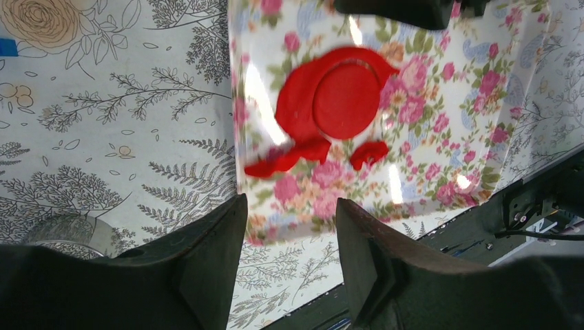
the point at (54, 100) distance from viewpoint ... 7.5 inches.
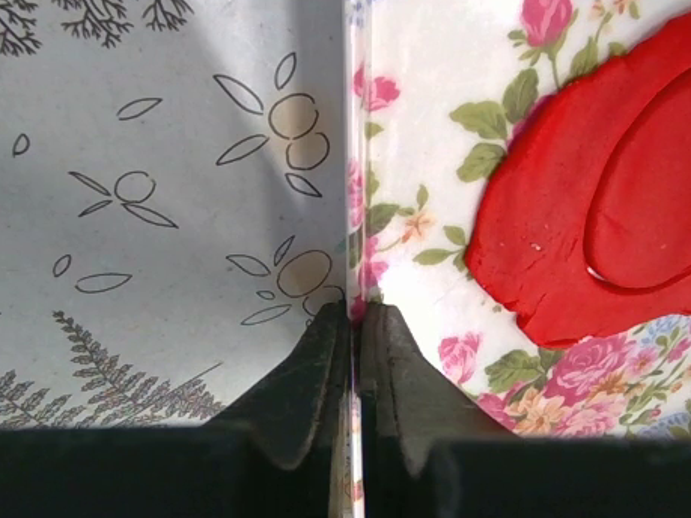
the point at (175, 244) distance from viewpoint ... 5.0 inches.
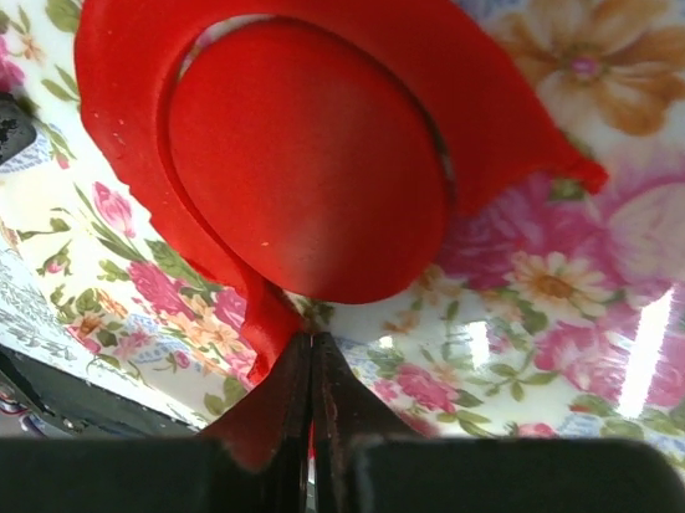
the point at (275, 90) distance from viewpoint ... 3.7 inches.
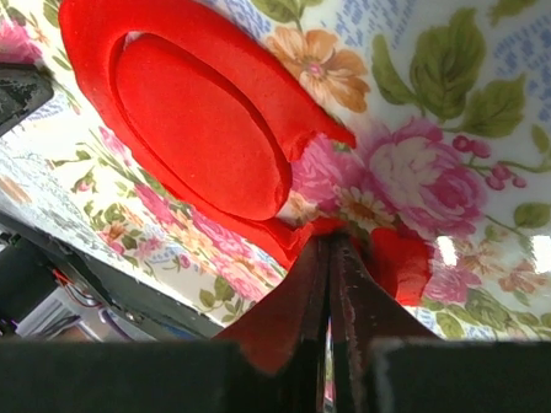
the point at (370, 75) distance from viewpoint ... 3.8 inches.
